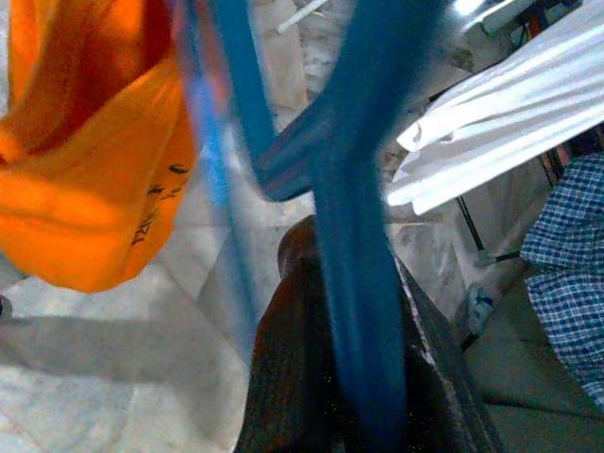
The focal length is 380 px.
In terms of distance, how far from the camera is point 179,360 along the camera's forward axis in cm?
70.3

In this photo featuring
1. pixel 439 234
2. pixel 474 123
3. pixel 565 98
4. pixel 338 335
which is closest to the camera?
pixel 338 335

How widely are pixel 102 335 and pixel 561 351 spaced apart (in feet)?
2.581

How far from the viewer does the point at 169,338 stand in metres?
0.700

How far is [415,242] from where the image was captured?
110.1 cm

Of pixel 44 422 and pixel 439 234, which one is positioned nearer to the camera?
pixel 44 422

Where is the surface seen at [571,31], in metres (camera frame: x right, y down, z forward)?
(0.416, -0.296, 0.593)

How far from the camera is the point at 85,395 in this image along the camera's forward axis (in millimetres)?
615

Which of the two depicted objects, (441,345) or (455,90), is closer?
(441,345)

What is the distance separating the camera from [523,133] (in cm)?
60.3

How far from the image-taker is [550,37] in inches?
24.13

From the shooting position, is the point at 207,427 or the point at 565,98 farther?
the point at 207,427

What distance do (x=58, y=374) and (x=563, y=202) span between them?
3.169 ft

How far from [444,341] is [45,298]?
70.6 centimetres

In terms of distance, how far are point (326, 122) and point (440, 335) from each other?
1.62 inches

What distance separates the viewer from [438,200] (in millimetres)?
709

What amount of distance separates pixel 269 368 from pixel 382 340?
0.060ft

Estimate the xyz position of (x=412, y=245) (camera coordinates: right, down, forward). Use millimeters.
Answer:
(313, 67, 1093)

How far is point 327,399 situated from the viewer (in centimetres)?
5.6

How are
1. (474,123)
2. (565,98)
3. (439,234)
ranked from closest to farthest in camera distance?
(565,98)
(474,123)
(439,234)

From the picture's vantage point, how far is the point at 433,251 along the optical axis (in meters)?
1.139

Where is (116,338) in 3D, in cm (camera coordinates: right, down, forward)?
(-32.2, 19.9, 65.5)

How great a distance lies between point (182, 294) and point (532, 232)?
71.1cm
